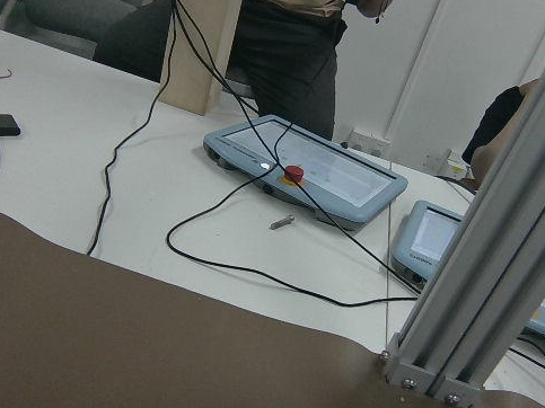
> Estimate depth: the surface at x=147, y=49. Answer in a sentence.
The depth is 1.121 m.
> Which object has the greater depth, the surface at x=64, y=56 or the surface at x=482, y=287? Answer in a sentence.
The farther one is the surface at x=64, y=56.
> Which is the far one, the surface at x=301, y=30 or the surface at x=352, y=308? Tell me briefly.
The surface at x=301, y=30.
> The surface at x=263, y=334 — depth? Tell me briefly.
0.385 m, roughly.
